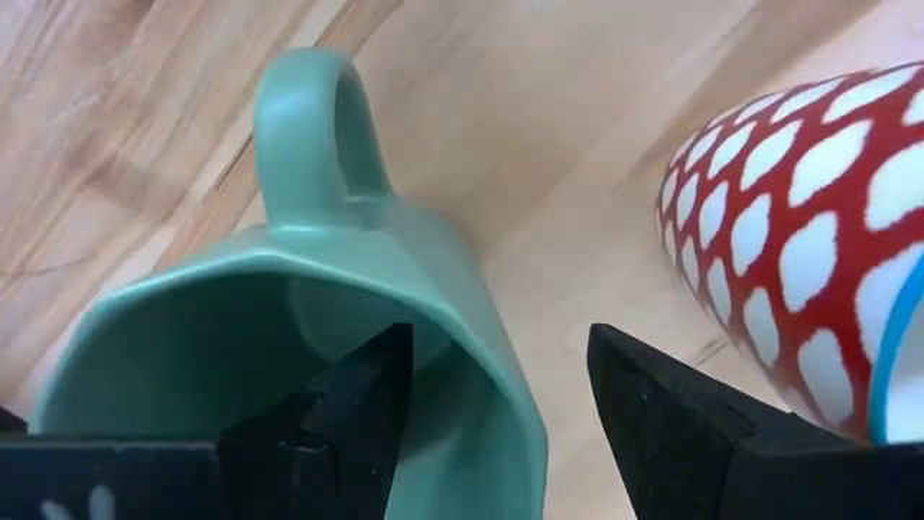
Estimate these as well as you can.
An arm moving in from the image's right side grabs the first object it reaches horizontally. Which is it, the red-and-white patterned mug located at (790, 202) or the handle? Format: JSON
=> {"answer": "the red-and-white patterned mug"}
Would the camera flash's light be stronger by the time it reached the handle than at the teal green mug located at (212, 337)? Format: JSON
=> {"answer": "yes"}
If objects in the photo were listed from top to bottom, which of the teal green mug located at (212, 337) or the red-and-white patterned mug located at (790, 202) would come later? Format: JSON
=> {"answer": "the teal green mug"}
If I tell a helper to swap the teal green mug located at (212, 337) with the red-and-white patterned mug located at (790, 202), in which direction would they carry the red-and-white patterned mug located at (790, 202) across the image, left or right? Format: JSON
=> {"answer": "left"}
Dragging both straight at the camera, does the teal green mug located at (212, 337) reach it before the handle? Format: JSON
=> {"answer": "no"}
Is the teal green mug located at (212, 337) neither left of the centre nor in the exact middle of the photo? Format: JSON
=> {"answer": "no"}
